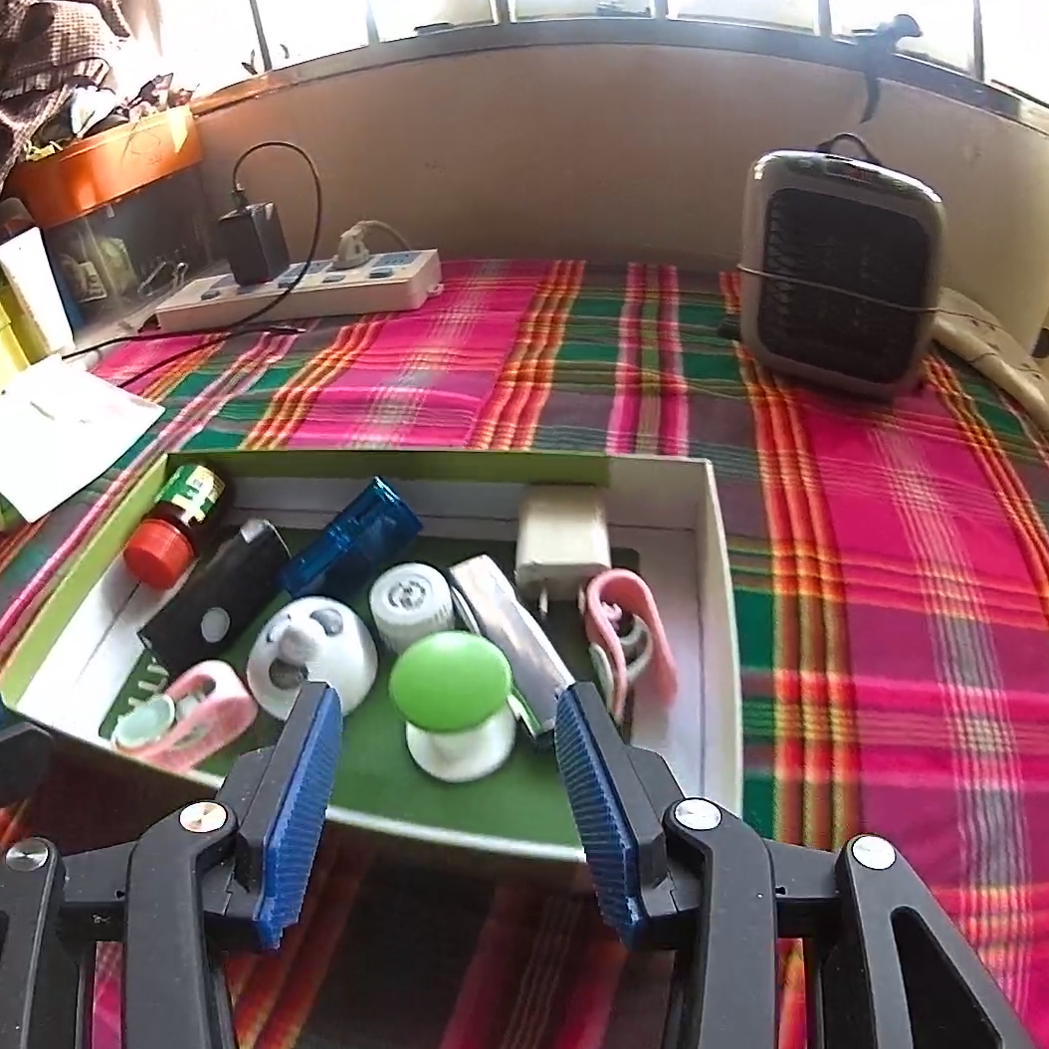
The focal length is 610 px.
Do you think the green round lid at pixel [449, 683] or the power strip is closer to the camera?

green round lid

The green round lid at pixel [449, 683]: how wide? (in mm) Digits only.

32

Roughly how far is the plaid cloth at pixel [952, 687] from the green round lid at pixel [449, 683] in the actual scene? (in mm) Digits only.

184

Please report the distance between the lens and the plaid cloth at pixel [952, 687]. (in mm) Digits only.

160

